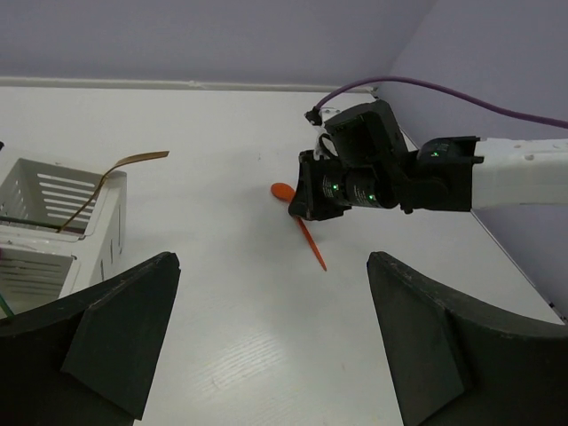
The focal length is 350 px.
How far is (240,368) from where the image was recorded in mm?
401

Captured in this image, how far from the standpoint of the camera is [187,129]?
1.976 feet

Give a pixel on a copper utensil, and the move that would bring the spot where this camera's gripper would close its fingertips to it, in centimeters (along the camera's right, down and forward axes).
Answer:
(133, 160), offset (-13.9, -7.1, 17.7)

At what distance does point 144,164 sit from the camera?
1.710 ft

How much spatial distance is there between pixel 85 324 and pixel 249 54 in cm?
73.4

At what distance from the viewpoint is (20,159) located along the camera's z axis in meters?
0.31

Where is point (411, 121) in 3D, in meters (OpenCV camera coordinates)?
(0.335, -0.260, 0.929)

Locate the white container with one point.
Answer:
(53, 222)

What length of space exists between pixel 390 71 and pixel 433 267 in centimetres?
60.1

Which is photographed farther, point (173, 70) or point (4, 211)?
point (173, 70)

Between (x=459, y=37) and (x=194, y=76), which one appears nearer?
(x=194, y=76)

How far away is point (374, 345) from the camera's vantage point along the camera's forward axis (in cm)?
48.5

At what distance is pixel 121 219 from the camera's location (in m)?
0.37

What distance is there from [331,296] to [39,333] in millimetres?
464

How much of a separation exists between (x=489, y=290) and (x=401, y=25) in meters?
0.64

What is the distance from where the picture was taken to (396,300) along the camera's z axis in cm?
11.2

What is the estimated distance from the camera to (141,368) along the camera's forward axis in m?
0.11

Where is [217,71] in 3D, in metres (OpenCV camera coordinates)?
(-0.142, -0.303, 0.715)

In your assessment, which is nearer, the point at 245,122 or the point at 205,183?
the point at 205,183
